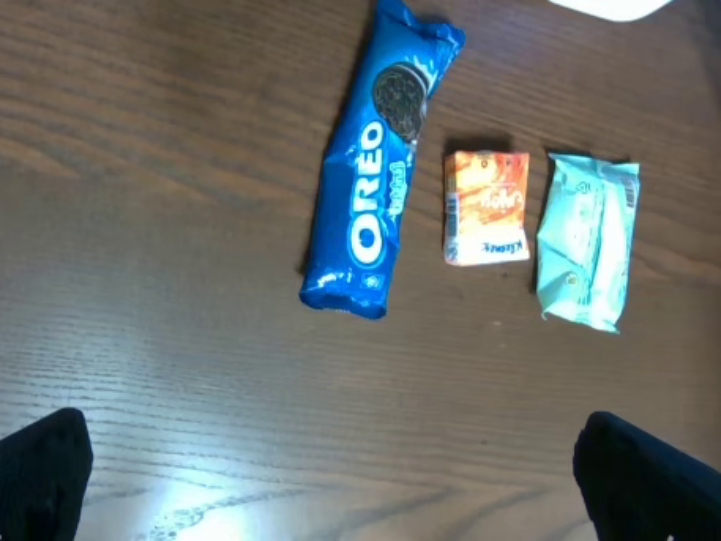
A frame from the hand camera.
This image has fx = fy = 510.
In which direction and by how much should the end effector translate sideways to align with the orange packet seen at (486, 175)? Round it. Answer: 10 cm right.
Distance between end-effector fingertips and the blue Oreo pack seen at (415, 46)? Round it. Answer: 27 cm.
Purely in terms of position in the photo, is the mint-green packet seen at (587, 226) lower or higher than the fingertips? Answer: Higher.
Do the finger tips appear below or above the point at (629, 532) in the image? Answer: Above.
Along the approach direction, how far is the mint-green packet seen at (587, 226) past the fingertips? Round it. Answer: 26 cm.
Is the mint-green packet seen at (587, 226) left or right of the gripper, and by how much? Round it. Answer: 18 cm right.
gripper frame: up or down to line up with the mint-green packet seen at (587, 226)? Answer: Down.
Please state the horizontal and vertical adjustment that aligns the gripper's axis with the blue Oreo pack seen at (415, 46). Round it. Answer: 5 cm right; 5 cm up.
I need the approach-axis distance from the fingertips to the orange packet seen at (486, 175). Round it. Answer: 25 cm.
